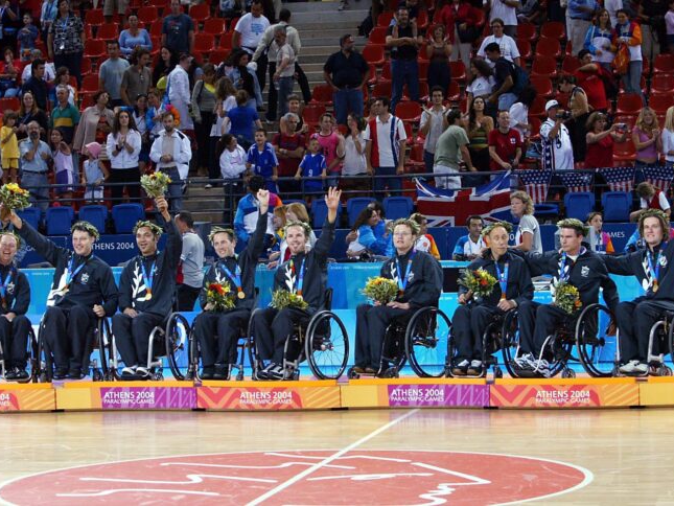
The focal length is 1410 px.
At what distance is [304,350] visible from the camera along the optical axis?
12305mm

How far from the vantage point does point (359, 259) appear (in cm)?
1540

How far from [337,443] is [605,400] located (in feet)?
9.07

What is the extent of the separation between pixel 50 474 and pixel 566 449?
3.44 meters

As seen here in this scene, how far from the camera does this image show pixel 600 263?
1213 cm

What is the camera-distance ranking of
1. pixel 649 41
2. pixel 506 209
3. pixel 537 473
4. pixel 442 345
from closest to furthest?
pixel 537 473
pixel 442 345
pixel 506 209
pixel 649 41

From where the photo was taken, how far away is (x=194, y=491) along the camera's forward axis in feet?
26.8

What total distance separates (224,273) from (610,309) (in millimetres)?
3474

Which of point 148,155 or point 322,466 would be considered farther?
point 148,155

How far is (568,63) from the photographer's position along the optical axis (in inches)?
776

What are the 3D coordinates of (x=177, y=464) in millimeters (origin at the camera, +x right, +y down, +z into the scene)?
(-1049, 1388, 9220)

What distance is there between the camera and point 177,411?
40.6ft

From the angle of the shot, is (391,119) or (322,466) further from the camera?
(391,119)

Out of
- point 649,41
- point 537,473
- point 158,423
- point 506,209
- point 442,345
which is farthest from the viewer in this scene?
point 649,41

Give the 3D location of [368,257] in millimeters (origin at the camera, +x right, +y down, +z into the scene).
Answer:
(342, 51, 15328)

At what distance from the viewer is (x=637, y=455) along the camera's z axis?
917 cm

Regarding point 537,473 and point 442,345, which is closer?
point 537,473

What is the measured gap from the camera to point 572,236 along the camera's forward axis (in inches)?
480

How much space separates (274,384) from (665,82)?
9.73 m

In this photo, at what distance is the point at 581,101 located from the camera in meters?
17.7

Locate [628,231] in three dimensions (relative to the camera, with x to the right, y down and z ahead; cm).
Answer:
(343, -25, 1653)

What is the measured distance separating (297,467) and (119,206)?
968cm

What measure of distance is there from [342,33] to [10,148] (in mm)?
5907
